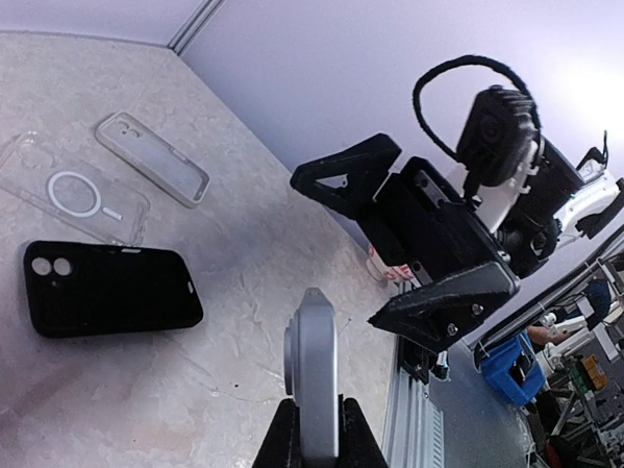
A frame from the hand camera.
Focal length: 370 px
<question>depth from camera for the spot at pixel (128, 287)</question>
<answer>approx. 270 mm</answer>
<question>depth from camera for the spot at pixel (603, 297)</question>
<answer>approx. 655 mm</answer>
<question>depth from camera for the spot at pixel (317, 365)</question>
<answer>approx. 73 mm</answer>
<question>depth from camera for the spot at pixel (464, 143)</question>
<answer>approx. 194 mm</answer>
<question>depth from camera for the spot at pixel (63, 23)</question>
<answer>approx. 428 mm</answer>
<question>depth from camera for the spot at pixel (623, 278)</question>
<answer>approx. 547 mm</answer>
